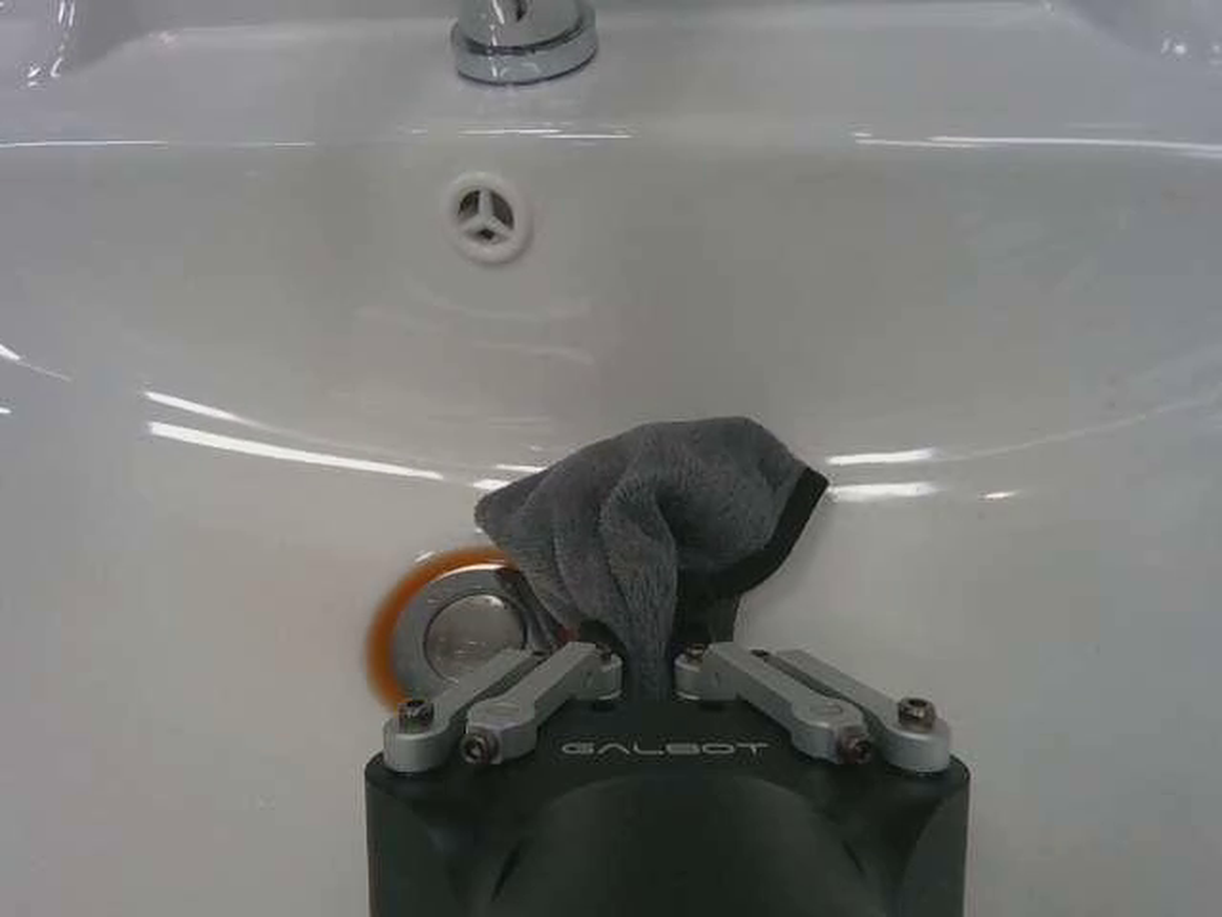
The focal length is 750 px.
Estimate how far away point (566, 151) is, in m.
0.227
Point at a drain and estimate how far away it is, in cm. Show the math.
Location: (485, 211)
Edge pixels: (486, 174), (486, 262)
Apparent size = 262 - 174 = 88 px
True size ~ 2.8 cm
Distance = focal length * true size / apparent size = 750 * 2.8 / 88 = 23.9 cm
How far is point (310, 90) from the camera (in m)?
0.252
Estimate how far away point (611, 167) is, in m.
0.226
